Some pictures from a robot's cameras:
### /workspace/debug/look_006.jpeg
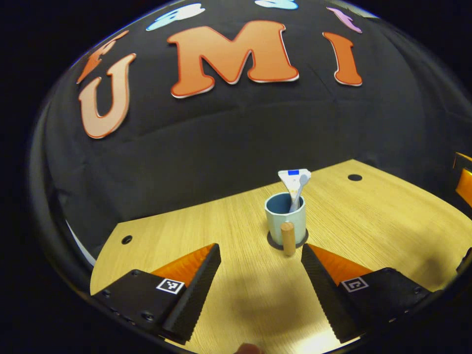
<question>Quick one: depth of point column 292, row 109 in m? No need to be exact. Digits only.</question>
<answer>0.31</answer>
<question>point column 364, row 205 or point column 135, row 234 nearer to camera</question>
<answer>point column 364, row 205</answer>
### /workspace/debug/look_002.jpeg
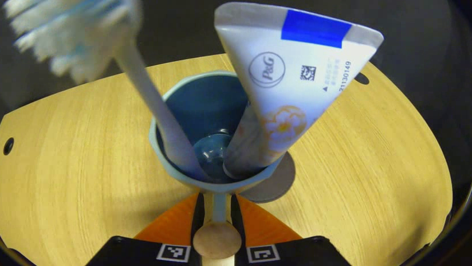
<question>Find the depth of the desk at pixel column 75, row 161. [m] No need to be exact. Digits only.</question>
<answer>0.23</answer>
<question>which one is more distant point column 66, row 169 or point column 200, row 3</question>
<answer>point column 66, row 169</answer>
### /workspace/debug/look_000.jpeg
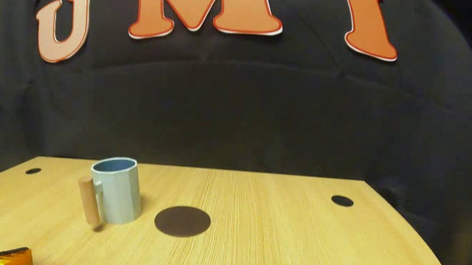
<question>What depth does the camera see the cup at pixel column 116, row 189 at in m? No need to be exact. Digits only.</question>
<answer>0.28</answer>
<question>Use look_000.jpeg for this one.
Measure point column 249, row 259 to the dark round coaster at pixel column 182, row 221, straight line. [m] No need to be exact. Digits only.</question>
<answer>0.13</answer>
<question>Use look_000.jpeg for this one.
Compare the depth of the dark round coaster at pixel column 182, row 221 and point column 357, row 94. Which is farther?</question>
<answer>point column 357, row 94</answer>
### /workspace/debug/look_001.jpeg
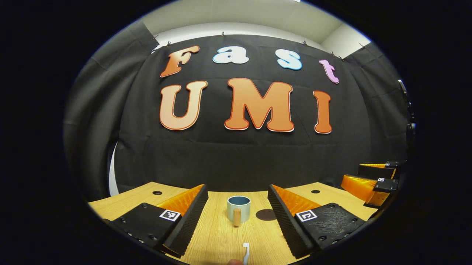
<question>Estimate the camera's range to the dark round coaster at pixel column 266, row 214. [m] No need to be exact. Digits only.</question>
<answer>0.35</answer>
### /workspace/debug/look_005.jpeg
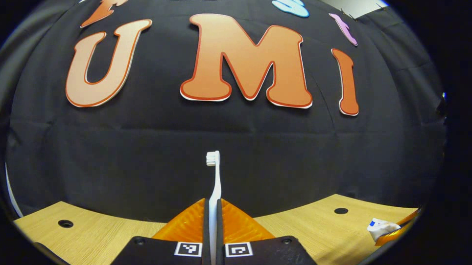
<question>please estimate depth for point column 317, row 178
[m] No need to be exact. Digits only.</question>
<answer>0.49</answer>
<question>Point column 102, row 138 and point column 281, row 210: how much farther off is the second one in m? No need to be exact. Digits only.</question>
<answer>0.17</answer>
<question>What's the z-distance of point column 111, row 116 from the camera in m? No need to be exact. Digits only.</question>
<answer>0.30</answer>
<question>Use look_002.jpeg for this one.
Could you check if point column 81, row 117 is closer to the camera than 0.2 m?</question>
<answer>No</answer>
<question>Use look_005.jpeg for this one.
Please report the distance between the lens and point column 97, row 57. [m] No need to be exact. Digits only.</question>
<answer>0.26</answer>
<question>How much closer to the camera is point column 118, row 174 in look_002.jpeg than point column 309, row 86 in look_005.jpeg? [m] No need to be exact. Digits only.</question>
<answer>0.22</answer>
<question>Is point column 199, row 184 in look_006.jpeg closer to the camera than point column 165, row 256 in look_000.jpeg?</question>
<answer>No</answer>
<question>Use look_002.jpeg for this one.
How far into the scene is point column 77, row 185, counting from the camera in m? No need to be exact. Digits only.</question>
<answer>0.21</answer>
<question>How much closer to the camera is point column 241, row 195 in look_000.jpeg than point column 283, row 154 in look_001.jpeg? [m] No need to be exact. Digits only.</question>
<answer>0.19</answer>
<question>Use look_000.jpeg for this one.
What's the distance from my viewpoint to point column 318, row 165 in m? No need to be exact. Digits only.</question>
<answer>0.54</answer>
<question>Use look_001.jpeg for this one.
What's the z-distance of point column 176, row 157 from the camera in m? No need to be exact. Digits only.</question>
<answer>0.60</answer>
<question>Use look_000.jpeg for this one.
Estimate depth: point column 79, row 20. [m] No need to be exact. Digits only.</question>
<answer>0.46</answer>
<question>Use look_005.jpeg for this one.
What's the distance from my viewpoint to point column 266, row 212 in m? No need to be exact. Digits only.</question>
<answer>0.45</answer>
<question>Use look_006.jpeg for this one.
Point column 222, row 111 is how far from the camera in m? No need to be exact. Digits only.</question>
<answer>0.30</answer>
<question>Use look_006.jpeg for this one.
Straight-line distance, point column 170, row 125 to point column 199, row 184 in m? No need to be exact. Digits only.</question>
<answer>0.17</answer>
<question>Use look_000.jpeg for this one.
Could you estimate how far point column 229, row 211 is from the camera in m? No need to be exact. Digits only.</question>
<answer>0.37</answer>
